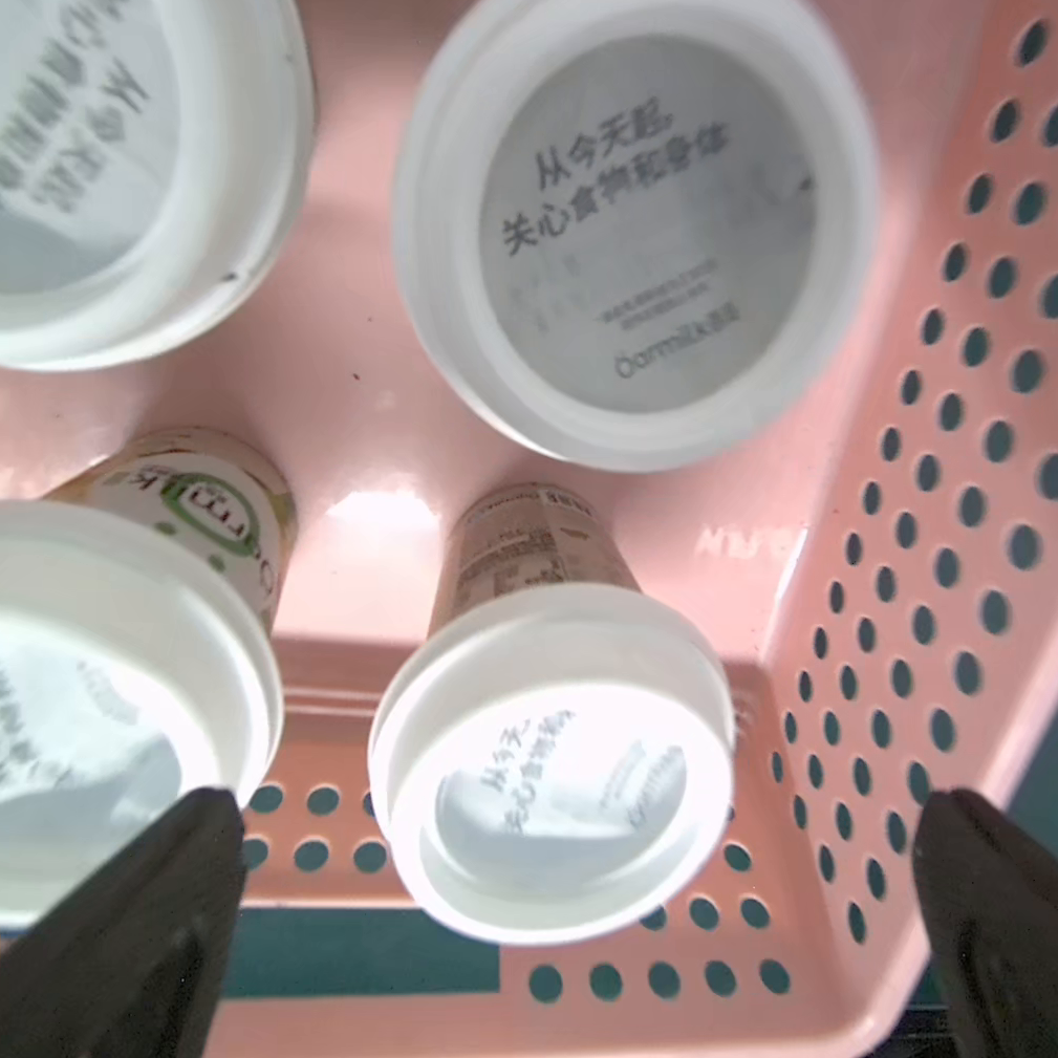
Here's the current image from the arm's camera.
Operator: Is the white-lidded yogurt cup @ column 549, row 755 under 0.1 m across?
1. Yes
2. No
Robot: 1
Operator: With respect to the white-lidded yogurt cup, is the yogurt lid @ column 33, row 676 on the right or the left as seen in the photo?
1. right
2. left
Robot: 2
